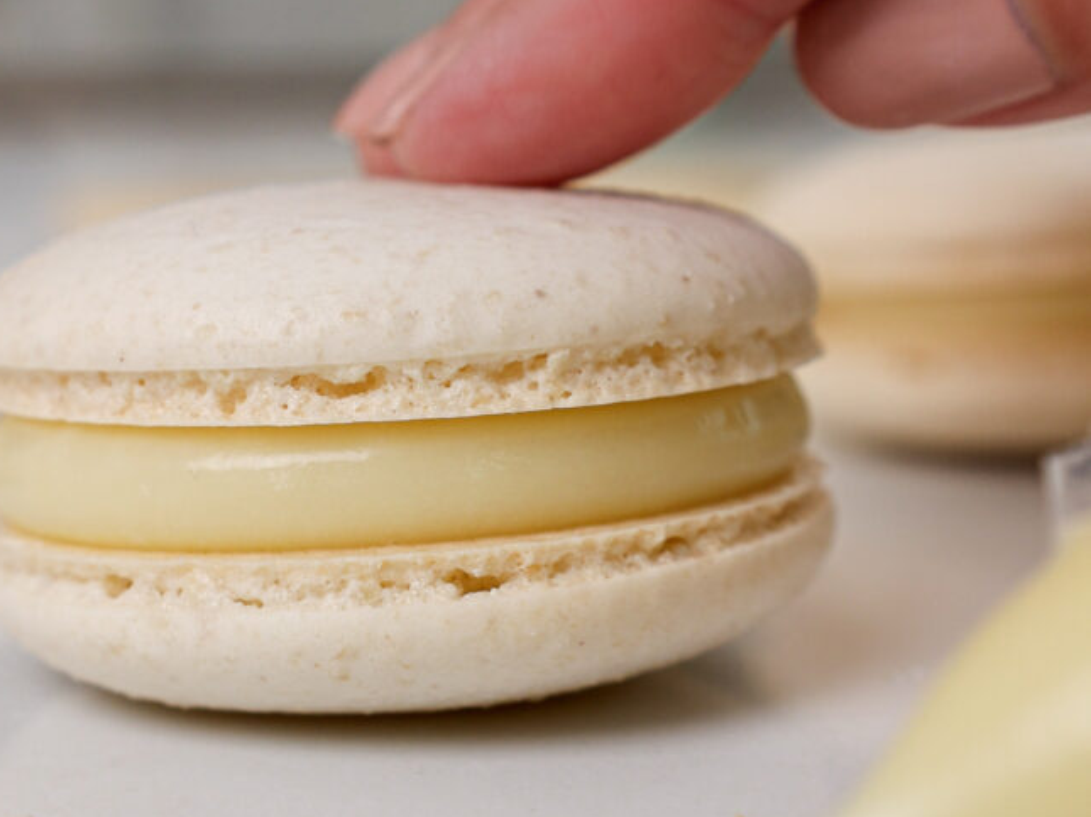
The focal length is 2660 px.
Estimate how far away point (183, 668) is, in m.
0.143
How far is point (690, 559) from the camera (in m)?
0.145
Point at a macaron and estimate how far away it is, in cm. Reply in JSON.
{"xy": [394, 444], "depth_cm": 14.1}
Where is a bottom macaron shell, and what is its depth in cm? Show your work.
Location: (415, 608)
Edge pixels: (19, 641), (816, 565)
Size in the image = √((816 − 19)² + (641 − 565)²) = 801 px
Physical size ≈ 4.3 cm
Distance = focal length × physical size ÷ size in the image = 2660 × 4.3 ÷ 801 = 14.3 cm
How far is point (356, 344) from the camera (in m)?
0.138
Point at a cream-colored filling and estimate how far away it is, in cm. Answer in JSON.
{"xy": [386, 472], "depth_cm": 14.1}
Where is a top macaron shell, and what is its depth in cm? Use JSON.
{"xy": [394, 298], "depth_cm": 13.8}
